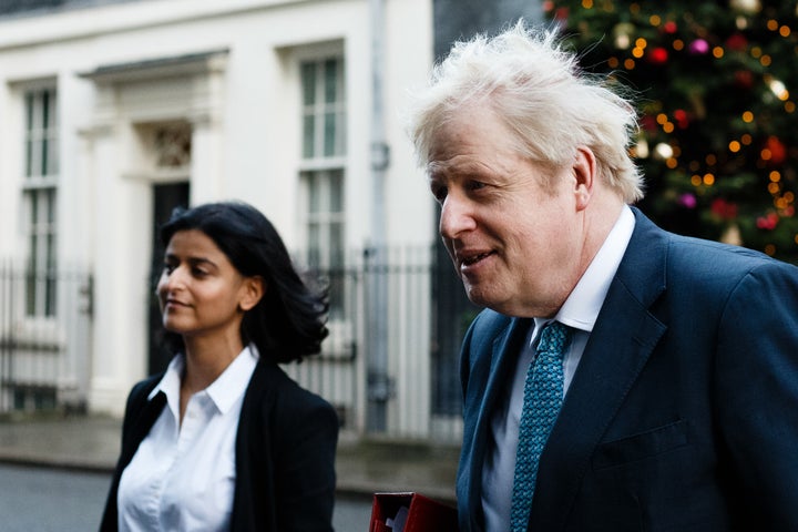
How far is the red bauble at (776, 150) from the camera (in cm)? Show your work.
Endpoints: (774, 136), (774, 163)
True size: about 20.9 cm
Apparent size = 163 - 136 = 27 px
Focal length: about 1130 px
Depth = focal length * true size / apparent size = 1130 * 20.9 / 27 = 874.7 cm
